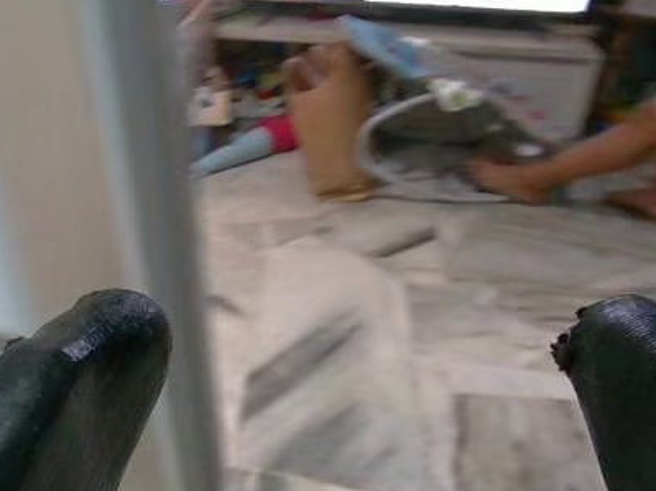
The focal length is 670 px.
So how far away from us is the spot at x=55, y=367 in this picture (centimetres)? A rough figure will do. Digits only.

7

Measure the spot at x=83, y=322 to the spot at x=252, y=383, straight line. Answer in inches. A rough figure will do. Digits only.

45

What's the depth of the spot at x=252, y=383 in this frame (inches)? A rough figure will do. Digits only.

47

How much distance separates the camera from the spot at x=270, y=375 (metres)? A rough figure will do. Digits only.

1.21

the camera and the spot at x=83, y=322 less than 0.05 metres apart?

No.

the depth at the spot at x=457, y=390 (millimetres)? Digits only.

1203

